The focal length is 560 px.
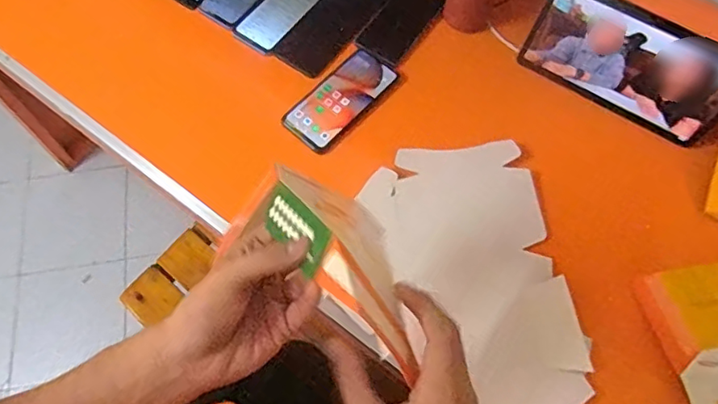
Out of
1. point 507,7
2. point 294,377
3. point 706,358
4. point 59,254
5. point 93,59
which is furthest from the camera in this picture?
point 59,254

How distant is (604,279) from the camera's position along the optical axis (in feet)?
2.33

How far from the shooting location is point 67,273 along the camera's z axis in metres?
1.46

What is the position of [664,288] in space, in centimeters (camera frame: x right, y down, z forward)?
(33.9, 9.2, 67.0)

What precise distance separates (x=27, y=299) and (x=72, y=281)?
121 millimetres

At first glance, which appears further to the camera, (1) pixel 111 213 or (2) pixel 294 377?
(1) pixel 111 213

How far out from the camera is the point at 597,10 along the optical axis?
675 mm

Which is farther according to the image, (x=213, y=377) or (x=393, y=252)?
(x=393, y=252)

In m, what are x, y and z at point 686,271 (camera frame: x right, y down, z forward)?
(0.359, 0.073, 0.662)

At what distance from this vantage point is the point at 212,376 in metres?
0.38

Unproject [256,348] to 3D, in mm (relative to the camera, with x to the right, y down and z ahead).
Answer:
(-71, 98, 384)

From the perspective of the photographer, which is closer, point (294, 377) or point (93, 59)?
point (294, 377)

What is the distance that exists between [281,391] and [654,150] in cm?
57.6

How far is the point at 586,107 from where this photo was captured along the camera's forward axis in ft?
2.60

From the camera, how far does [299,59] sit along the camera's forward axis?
937mm

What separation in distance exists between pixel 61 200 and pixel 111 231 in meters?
0.17

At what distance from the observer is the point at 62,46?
1.22 metres

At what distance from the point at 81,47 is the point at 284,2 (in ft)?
2.34

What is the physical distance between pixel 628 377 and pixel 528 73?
1.319 ft

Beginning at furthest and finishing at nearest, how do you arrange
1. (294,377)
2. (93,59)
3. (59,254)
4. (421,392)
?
(59,254) → (93,59) → (294,377) → (421,392)

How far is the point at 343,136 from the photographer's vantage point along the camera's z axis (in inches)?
29.34

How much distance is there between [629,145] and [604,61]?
12.4 cm

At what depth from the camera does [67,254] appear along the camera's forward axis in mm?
1485
